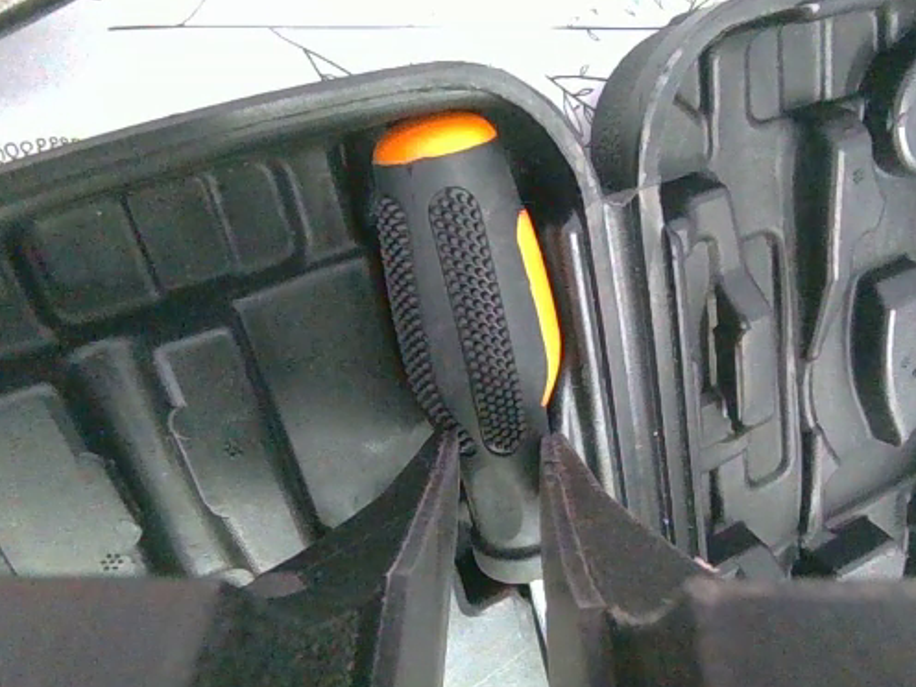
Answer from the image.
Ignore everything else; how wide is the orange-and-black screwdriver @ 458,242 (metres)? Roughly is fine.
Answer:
About 0.03 metres
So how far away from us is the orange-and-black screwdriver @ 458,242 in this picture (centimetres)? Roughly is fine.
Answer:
About 12 centimetres
